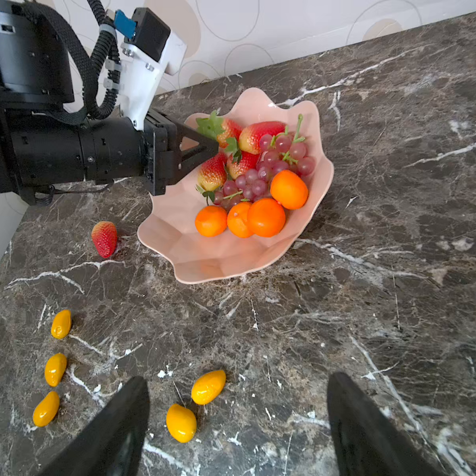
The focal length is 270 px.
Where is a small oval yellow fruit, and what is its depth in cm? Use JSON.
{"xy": [182, 421], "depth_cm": 27.2}
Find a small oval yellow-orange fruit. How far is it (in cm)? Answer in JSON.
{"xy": [47, 409], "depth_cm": 34.9}
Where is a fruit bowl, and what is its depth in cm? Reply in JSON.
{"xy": [221, 257], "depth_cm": 32.6}
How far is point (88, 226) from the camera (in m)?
0.500
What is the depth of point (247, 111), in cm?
36.6
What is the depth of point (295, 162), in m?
0.298
